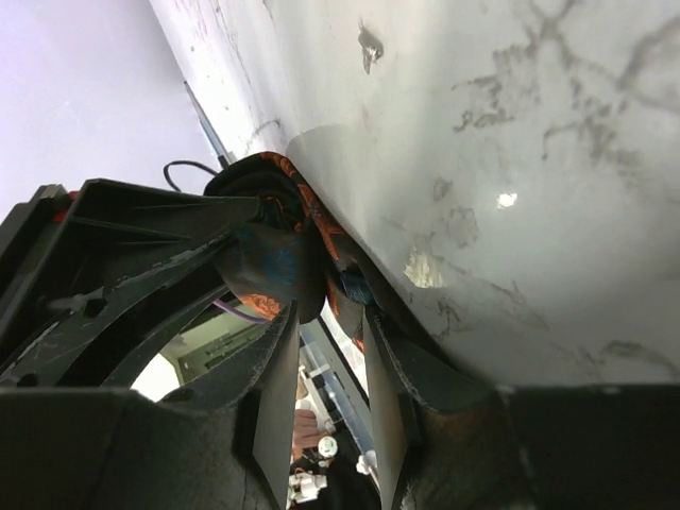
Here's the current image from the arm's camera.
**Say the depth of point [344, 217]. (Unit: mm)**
approx. 140mm

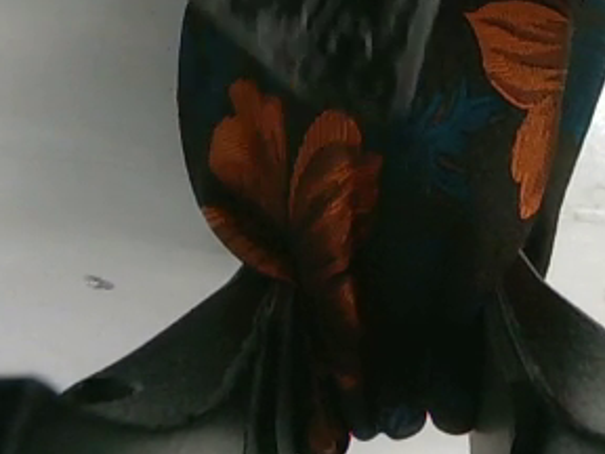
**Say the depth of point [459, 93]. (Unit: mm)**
approx. 97mm

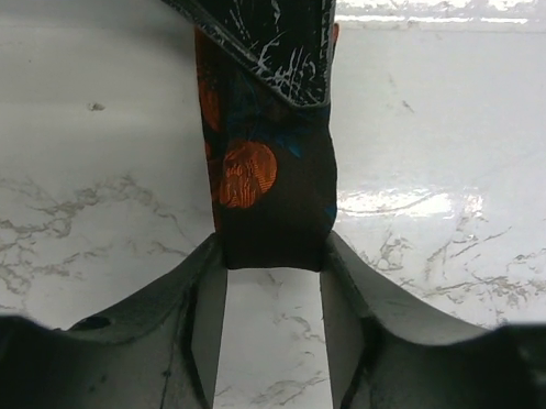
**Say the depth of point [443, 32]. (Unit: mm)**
approx. 147mm

